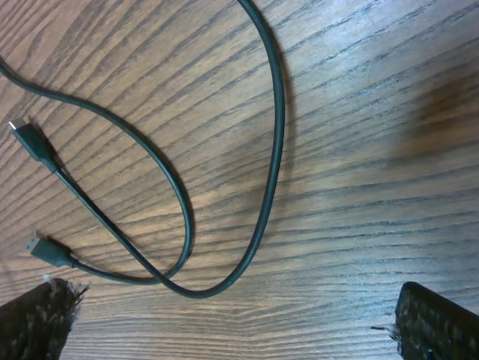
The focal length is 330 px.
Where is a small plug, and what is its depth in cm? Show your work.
Location: (45, 248)
Edge pixels: (29, 241), (73, 262)
Size in the image = √((73 - 29)² + (262 - 241)²) = 49 px
Physical size ≈ 3.8 cm
Distance = focal length × physical size / size in the image = 330 × 3.8 / 49 = 25.6 cm
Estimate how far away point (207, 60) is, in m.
0.149
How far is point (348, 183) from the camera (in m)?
0.140
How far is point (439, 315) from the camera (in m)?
0.077
